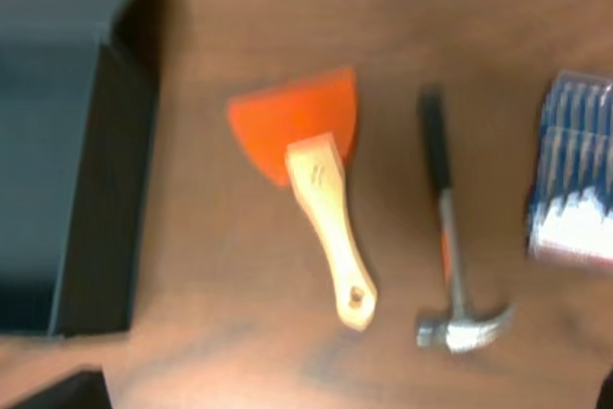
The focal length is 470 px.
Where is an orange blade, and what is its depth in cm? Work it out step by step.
Location: (294, 112)
Edges: (242, 146), (356, 115)
Size in pixels = √((356 − 242)² + (146 − 115)²) = 118 px
Real size ≈ 8.5 cm
Depth = focal length × real size ÷ size in pixels = 470 × 8.5 ÷ 118 = 33.9 cm
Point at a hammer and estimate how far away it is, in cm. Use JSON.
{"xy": [462, 331], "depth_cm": 31.6}
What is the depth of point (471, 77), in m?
0.354
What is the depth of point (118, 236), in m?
0.306
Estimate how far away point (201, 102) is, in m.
0.356
